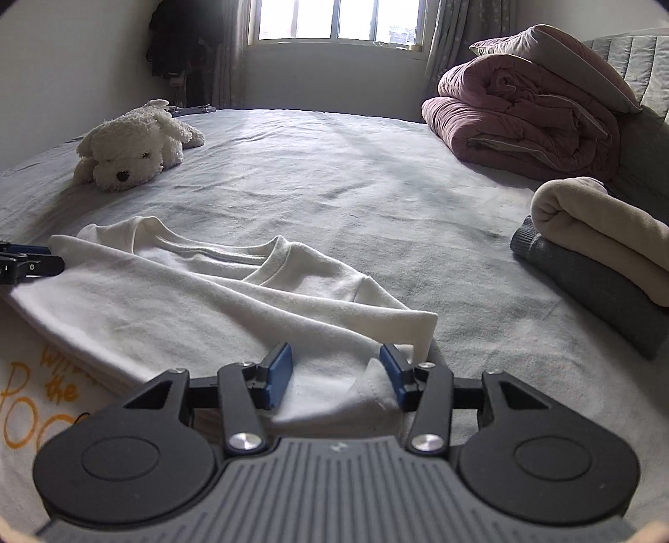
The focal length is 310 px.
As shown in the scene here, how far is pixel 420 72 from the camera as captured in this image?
1797 mm

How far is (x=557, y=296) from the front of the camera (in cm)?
22.7

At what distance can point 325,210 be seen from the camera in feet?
1.075

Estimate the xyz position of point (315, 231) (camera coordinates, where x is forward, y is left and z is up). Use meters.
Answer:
(0.292, 0.020, 0.044)

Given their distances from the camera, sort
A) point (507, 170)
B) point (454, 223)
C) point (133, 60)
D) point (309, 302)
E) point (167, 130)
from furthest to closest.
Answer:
1. point (133, 60)
2. point (507, 170)
3. point (167, 130)
4. point (454, 223)
5. point (309, 302)

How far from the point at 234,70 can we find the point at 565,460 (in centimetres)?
257.6

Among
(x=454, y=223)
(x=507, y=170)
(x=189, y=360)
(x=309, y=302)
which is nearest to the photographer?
(x=189, y=360)

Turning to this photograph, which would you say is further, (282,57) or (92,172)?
(282,57)

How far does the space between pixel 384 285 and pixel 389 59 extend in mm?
2242

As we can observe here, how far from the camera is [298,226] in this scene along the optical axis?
0.294m

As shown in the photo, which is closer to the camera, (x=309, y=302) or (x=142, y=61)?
(x=309, y=302)

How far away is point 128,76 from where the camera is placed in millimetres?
1507

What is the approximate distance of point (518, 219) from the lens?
36.4cm

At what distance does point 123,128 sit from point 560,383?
0.546 metres

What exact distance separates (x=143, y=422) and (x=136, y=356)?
3.50 inches

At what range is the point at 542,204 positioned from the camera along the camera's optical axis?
247mm

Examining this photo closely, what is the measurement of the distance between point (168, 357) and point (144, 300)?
0.045 meters

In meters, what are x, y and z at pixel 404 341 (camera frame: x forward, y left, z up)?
(0.158, -0.035, -0.034)

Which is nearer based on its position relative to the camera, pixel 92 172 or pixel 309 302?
pixel 309 302

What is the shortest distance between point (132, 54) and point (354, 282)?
2557 mm

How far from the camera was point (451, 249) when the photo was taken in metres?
0.293

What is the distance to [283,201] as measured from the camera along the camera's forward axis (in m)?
0.336

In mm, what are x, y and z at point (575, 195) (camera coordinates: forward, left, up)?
(213, -216, 74)
